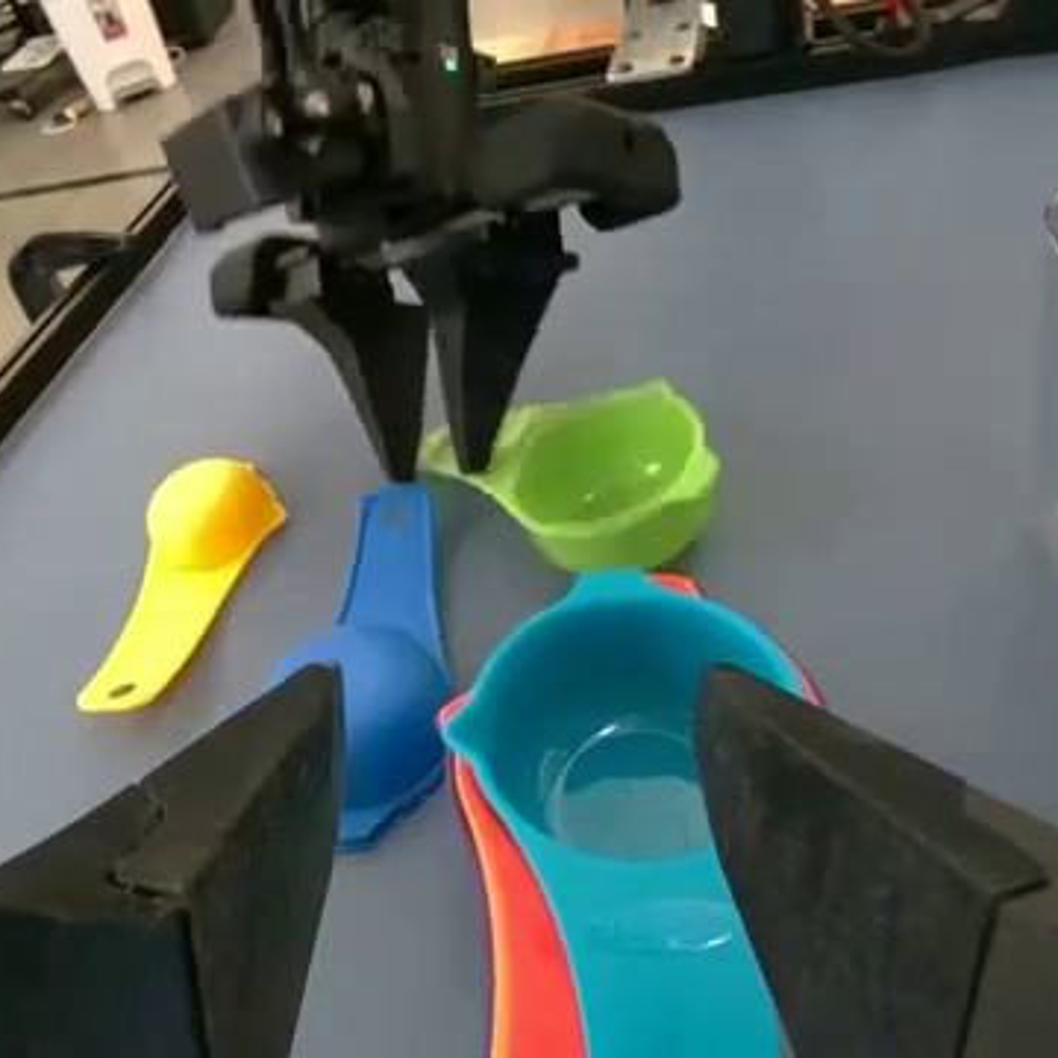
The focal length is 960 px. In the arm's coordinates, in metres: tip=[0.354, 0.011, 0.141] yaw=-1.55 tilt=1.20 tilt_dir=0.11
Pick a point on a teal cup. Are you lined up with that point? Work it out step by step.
Teal cup: at (618, 777)
Going straight down, the gripper lands at: (604, 1001)
Offset right in the picture ≈ 0.008 m
Offset up in the picture ≈ 0.070 m
Picture right, in the arm's axes = (cos(yaw), sin(yaw)) = (cos(-1.55), sin(-1.55)) = (0.021, -1.000)
Picture up, in the arm's axes = (-sin(yaw), cos(yaw)) = (1.000, 0.021)
Move = offset right · picture right + offset up · picture up = 0.008 · (0.021, -1.000) + 0.070 · (1.000, 0.021) = (0.070, -0.007) m
Target = tip + move = (0.354, 0.011) + (0.070, -0.007) = (0.424, 0.004) m
Length of the move = √(0.070² + (-0.007)²) = 0.070 m
Lined up (within 0.02 m)? 0.070 ≥ 0.02, so no
